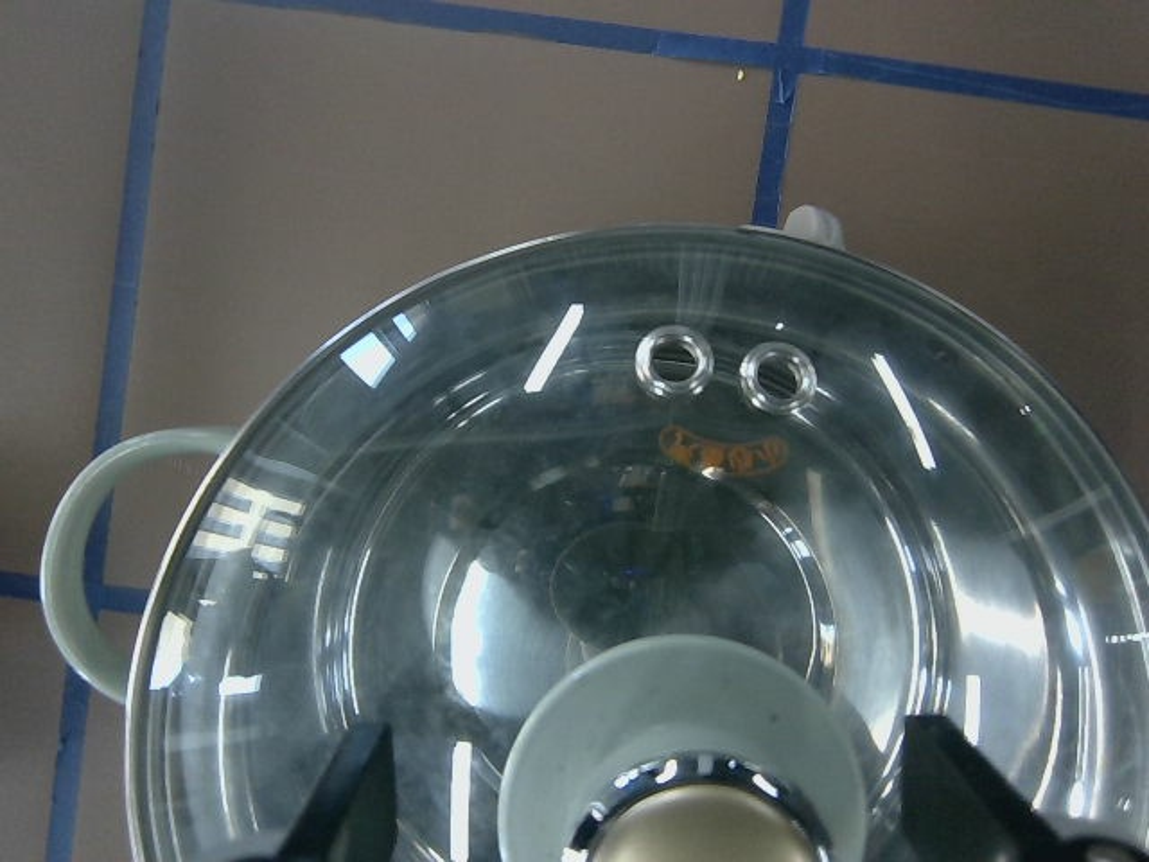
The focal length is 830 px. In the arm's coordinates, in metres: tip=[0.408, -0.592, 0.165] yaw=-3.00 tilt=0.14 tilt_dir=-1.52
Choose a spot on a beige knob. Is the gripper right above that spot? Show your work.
Beige knob: at (692, 821)
Where the gripper would land: (641, 737)
Offset right in the image ~ 0.007 m
Offset up in the image ~ -0.008 m
Image right, in the arm's axes = (cos(yaw), sin(yaw)) = (cos(-3.00), sin(-3.00)) = (-0.990, -0.141)
Image up, in the arm's axes = (-sin(yaw), cos(yaw)) = (0.141, -0.990)
Move = offset right * image right + offset up * image up = 0.007 * (-0.990, -0.141) + (-0.008) * (0.141, -0.990) = (-0.008, 0.007) m
Goal = tip + move = (0.408, -0.592) + (-0.008, 0.007) = (0.400, -0.585) m
Distance to move = sqrt((-0.008)**2 + 0.007**2) = 0.011 m
Lined up (within 0.02 m)? 0.011 < 0.02, so yes
